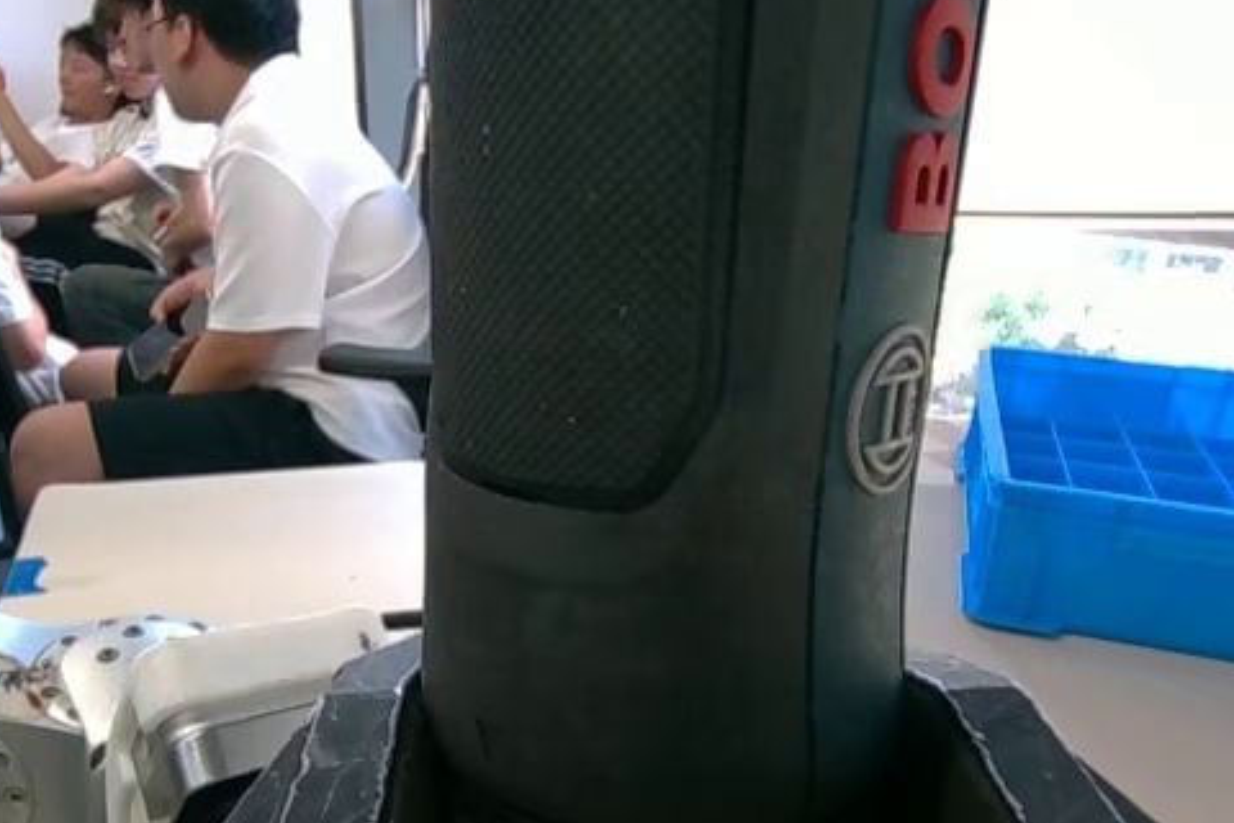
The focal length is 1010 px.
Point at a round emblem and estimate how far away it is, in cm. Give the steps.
Location: (890, 399)
Endpoints: (876, 492), (896, 331)
Span in pixels = √((896 - 876)² + (492 - 331)²) = 162 px
Actual span ≈ 1.0 cm
Depth = focal length · actual span / span in pixels = 1010 · 1.0 / 162 = 6.2 cm
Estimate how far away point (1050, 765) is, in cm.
6.7
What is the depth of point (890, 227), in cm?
6.0
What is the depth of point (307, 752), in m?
0.071
